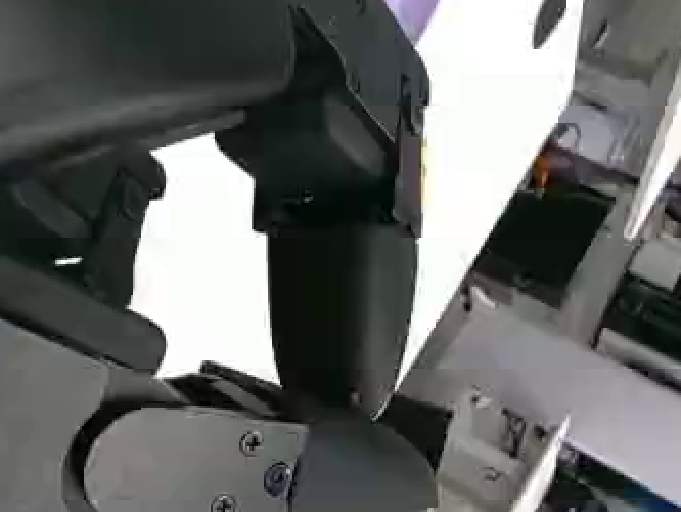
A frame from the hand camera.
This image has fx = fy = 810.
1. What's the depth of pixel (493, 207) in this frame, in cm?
83.8 centimetres
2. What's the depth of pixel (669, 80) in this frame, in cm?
117.1 centimetres
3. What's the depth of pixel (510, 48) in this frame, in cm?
66.0 centimetres
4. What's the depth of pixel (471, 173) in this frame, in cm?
71.5 centimetres
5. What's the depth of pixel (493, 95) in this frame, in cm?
67.3 centimetres
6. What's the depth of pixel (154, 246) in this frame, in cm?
34.5 centimetres
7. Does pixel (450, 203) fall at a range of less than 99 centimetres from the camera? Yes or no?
yes
